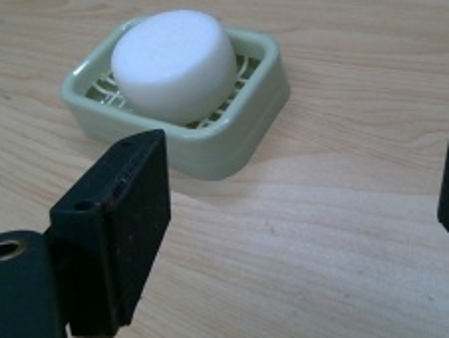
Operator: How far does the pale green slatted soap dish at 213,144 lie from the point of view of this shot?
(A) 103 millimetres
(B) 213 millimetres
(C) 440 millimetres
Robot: B
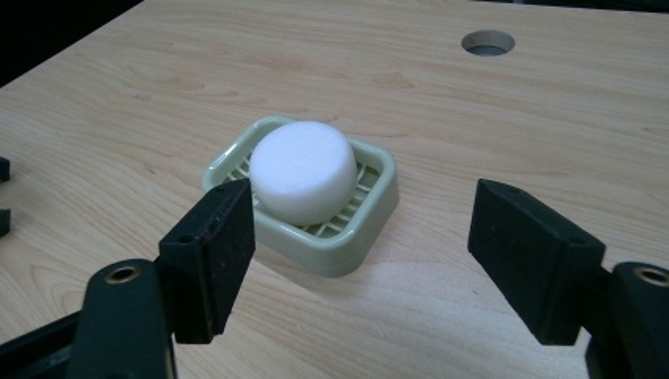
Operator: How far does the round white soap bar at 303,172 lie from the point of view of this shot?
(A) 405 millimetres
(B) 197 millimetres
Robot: B
